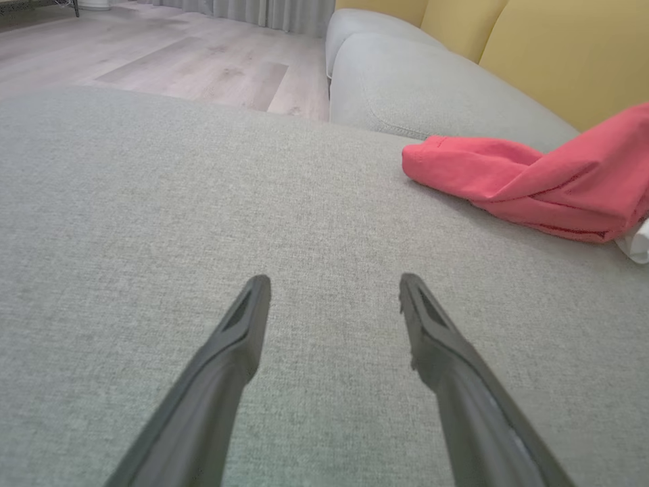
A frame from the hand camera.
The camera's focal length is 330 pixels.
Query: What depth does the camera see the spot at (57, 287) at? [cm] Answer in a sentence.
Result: That's 15.6 centimetres.
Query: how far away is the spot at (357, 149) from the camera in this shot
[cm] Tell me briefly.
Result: 33.0 centimetres.
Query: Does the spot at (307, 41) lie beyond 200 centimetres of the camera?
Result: Yep
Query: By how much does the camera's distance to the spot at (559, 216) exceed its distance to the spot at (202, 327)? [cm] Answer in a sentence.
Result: The spot at (559, 216) sits 8.4 centimetres further back.
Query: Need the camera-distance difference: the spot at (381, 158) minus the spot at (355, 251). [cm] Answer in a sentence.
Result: The spot at (381, 158) sits 11.3 centimetres further back.
